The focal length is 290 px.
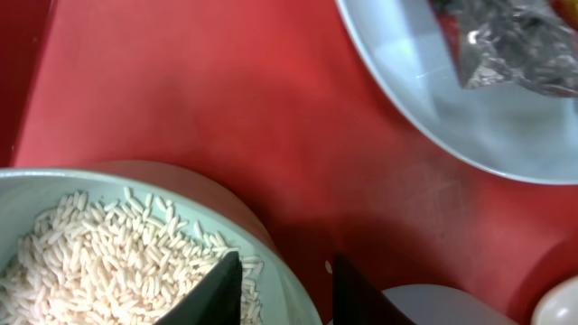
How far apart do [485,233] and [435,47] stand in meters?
0.084

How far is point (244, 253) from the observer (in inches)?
4.39

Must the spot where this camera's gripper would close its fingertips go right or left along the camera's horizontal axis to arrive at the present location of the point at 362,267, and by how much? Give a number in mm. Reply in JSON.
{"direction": "right", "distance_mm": 33}

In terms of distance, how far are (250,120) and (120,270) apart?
7.0 cm

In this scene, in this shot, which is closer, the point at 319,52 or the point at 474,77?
the point at 474,77

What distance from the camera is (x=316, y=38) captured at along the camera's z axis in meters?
0.099

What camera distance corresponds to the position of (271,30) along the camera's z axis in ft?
0.316

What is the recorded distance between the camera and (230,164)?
0.107 m

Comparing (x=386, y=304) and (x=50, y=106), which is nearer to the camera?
(x=386, y=304)

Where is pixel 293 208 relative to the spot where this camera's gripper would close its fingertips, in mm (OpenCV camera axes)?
(2, -16, 20)

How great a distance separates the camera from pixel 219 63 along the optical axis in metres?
0.098

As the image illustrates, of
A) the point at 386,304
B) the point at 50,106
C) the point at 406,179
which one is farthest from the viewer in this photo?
the point at 406,179

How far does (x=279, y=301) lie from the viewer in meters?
0.115

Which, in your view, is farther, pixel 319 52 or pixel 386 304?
pixel 319 52

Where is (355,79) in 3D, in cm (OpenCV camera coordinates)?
(2.3, -3.0, 10.4)

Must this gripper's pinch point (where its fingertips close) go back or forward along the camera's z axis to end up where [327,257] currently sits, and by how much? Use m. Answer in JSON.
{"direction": "forward", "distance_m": 0.027}

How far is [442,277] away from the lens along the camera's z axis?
132 millimetres

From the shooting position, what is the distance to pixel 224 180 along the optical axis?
109 mm

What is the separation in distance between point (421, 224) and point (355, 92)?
0.207 ft

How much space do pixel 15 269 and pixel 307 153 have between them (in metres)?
0.110

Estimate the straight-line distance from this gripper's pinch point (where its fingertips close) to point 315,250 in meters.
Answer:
0.029

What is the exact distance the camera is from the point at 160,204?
0.105 m

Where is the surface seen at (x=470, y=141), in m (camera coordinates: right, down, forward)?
(0.065, -0.008, 0.104)

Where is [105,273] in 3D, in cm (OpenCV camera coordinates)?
(-6.5, 3.9, 10.2)

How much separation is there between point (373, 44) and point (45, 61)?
0.343 ft

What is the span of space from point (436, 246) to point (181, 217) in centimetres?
10.7

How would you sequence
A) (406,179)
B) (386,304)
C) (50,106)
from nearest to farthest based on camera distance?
(386,304)
(50,106)
(406,179)
